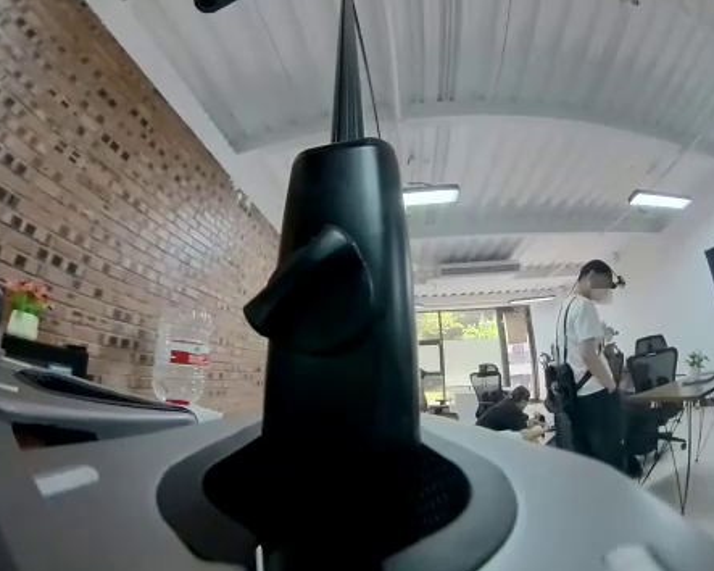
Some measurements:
* **lens-to-point [141, 365] distance:** 0.82 m
* **lens-to-point [527, 191] distance:** 2.13 m
* **lens-to-point [508, 208] distance:** 2.44 m
* **lens-to-point [220, 249] distance:** 1.42 m
